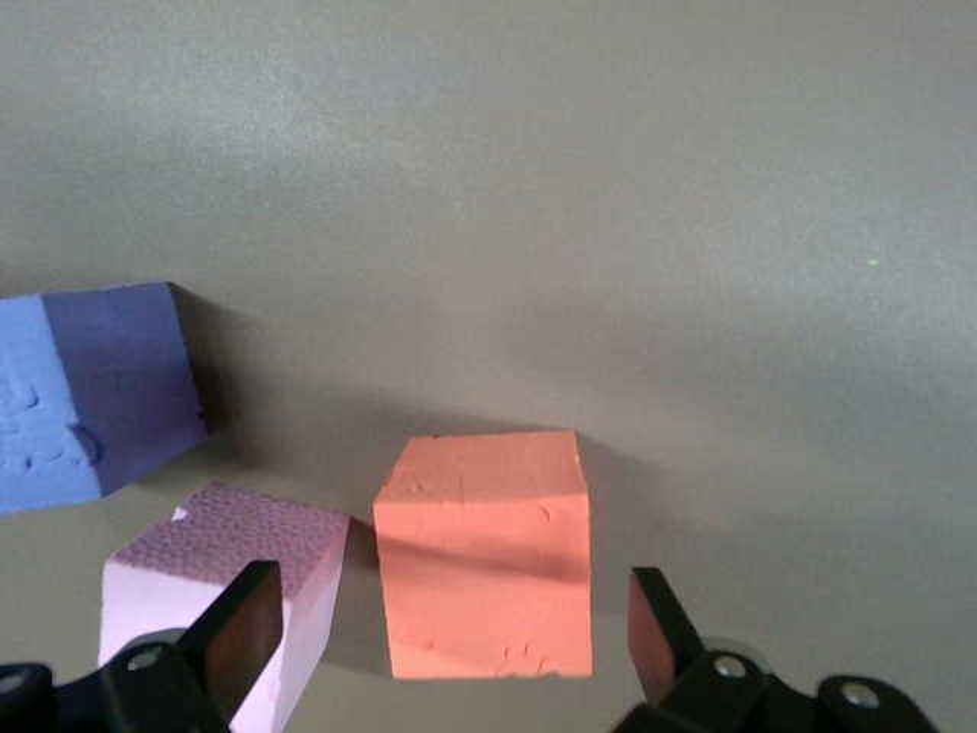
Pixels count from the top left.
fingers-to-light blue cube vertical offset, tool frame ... 5.2 cm up
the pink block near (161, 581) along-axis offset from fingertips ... 1.6 cm
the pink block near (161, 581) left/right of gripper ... left
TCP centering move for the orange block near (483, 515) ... 0.7 cm to the right, then 2.1 cm up
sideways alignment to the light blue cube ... 10.9 cm to the left
